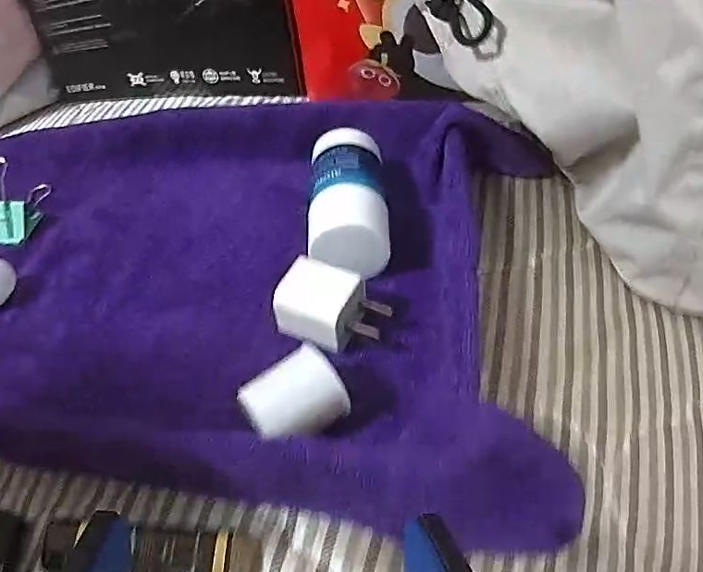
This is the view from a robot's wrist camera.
How much farther into the scene does the green binder clip located at [6, 220] lie than the small white jar located at [293, 391]? A rough figure will do. Say it as you would aloud.

one hundred three millimetres

I need to know: is the white charger plug located at [318, 308] nearer the camera than the purple towel located at [163, 303] is? (yes/no)

yes

How far does the blue-and-white bottle located at [346, 192] lie from the point of view of this shot? A rough figure will do. Say it as you would aloud.

two hundred forty-seven millimetres

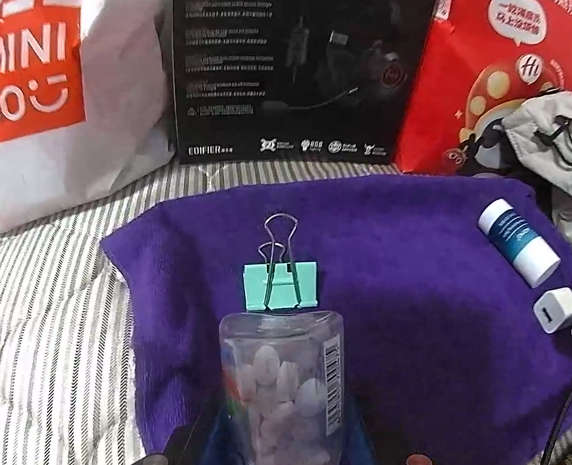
How much farther into the scene does the surface at [195, 186] lie than the purple towel located at [405, 300]? A rough figure will do. Say it as you would aloud.

seventy-seven millimetres

I need to know: is the surface at [158, 370] nearer the camera than the mint binder clip located at [280, 283] is? (yes/no)

yes

How far does the surface at [391, 207] lie from the point of view of this shot? A rough figure will do. Say it as you would aloud.

two hundred sixty-one millimetres

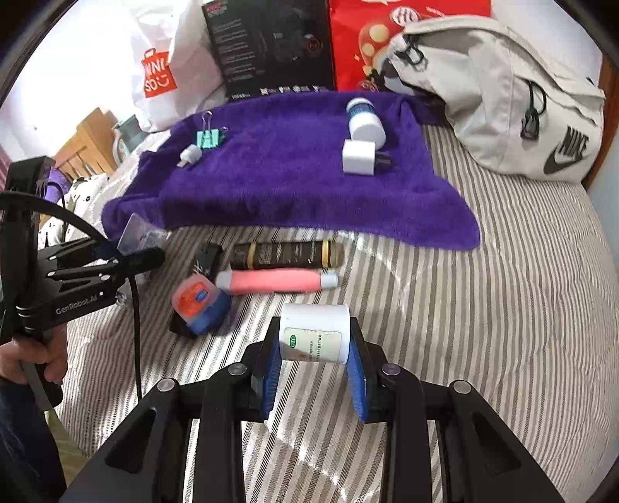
How much farther into the scene does the dark tube located at [286, 253] lie than the small white jar located at [315, 333]? A rough figure will do. Say it as you would aloud.

seventy-three millimetres

I need to know: is the surface at [382, 149] nearer the camera than the striped bed located at [503, 294] is? (yes/no)

no

How far does the pink tube located at [277, 282] lie from the point of view of this shot? A rough figure will do. Say it as you would aloud.

one hundred fifty-eight millimetres

